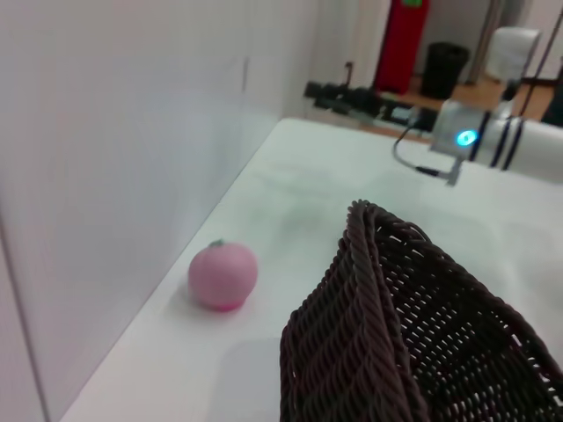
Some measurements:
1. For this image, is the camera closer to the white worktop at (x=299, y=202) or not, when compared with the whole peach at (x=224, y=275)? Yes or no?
no
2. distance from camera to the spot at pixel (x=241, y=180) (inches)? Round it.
27
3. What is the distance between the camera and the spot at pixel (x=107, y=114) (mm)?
366
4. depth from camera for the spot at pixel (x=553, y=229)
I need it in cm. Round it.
66
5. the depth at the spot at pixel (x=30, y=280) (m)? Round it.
0.33
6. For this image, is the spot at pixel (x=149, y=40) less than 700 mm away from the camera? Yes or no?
yes
